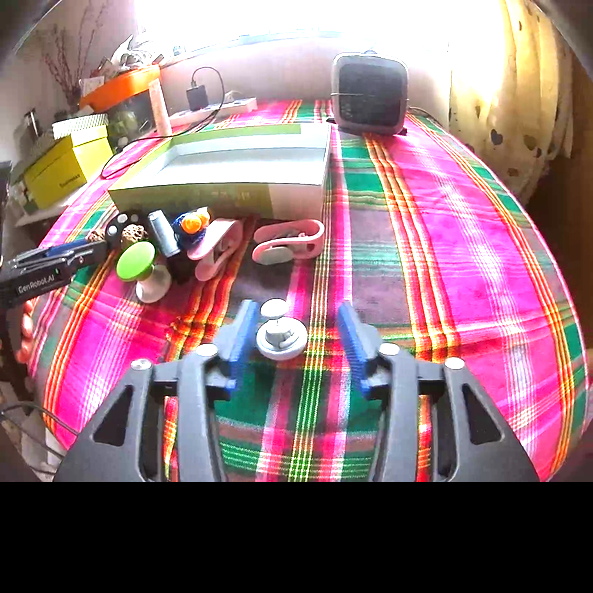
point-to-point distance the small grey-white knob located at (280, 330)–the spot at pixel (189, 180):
0.222 m
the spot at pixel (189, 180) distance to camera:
0.244 m
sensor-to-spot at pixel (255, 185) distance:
0.160 m
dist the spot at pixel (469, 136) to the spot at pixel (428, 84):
0.213 m
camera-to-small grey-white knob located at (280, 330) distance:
0.099 m
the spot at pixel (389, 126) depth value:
0.291 m
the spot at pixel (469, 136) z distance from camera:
0.504 m
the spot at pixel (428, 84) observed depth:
0.459 m
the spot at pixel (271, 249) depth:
0.144 m
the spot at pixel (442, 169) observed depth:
0.238 m
